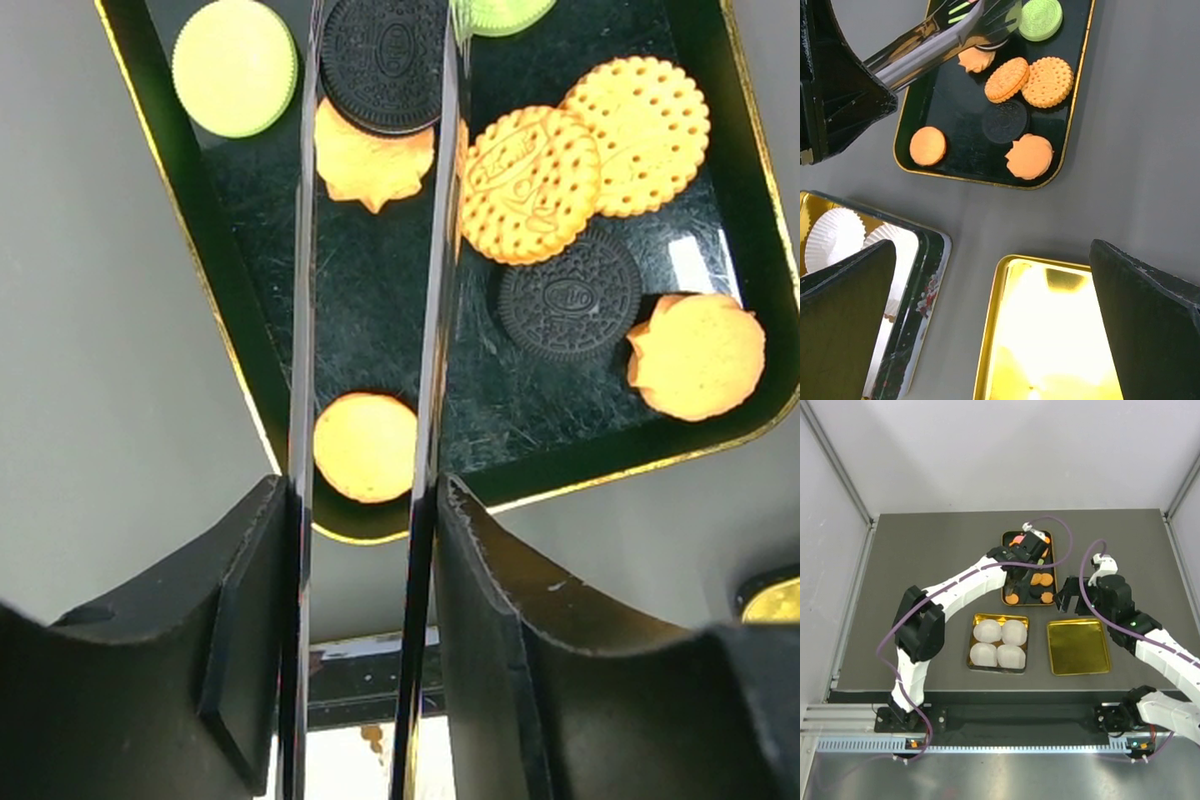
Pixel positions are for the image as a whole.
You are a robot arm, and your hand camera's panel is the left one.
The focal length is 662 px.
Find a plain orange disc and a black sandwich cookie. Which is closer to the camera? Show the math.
Plain orange disc: at (363, 448), depth: about 24.6 cm
Black sandwich cookie: at (569, 304), depth: about 21.9 cm
Depths: 21.9 < 24.6
Closer to the camera: black sandwich cookie
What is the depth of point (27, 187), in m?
0.262
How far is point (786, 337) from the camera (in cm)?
20.9
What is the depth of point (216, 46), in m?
0.225
